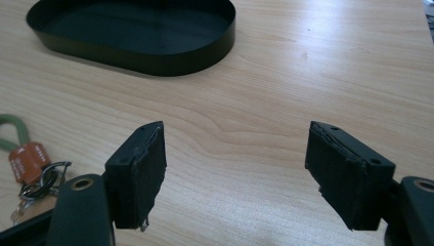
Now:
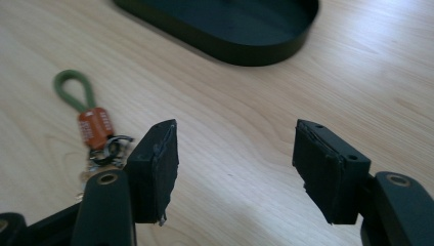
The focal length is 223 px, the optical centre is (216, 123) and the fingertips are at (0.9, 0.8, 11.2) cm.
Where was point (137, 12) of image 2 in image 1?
[71, 51]
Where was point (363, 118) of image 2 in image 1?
[295, 95]
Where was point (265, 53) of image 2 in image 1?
[196, 58]
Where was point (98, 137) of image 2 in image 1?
[31, 170]
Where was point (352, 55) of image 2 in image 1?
[275, 47]
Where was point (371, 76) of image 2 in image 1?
[294, 60]
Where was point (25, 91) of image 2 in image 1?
out of view
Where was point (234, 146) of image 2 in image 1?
[178, 147]
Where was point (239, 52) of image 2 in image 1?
[170, 63]
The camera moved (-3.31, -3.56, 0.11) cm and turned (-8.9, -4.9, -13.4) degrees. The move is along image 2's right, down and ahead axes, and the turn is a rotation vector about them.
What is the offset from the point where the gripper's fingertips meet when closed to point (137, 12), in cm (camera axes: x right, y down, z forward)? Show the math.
In image 1: (71, 51)
Lens distortion: small
With the camera's turn undone = (71, 51) rotated by (8.9, 4.9, 13.4) degrees = (112, -16)
Shift in y = -16 − 12 = -28 px
Pixels from centre = -16 − 123 = -139 px
Depth = (focal length × move down − pixels from centre × move ahead) / shift = (223 × (-3.56) − (-139) × 0.11) / (-28) = (-793.88 − (-15.29)) / (-28) = -778.59 / (-28) = 27.8 cm
Right of the camera = (x − centre x) × depth / focal length = (137 − 216) × 27.8 / 223 = -9.8 cm
Down from the camera = (y − centre y) × depth / focal length = (12 − 123) × 27.8 / 223 = -13.8 cm
From the fingertips = (right, down, depth) − fingertips = (-9.8, -13.8, 27.8) − (0.9, 0.8, 11.2) = (-10.7, -14.6, 16.6) cm
If I closed now, would that point be between the fingertips? no
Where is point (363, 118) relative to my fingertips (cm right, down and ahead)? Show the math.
In image 1: (295, 95)
Lens distortion: small
With the camera's turn undone = (295, 95) rotated by (8.9, 4.9, 13.4) degrees = (328, 80)
Shift in y = 80 − 118 = -38 px
Pixels from centre = 80 − 123 = -43 px
Depth = (focal length × move down − pixels from centre × move ahead) / shift = (223 × (-3.56) − (-43) × 0.11) / (-38) = (-793.88 − (-4.73)) / (-38) = -789.15 / (-38) = 20.8 cm
Right of the camera ≈ 13.9 cm
Down from the camera ≈ -0.5 cm
From the fingertips = (right, down, depth) − fingertips = (13.9, -0.5, 20.8) − (0.9, 0.8, 11.2) = (13.0, -1.3, 9.6) cm
If I closed now, would that point be between the fingertips? no
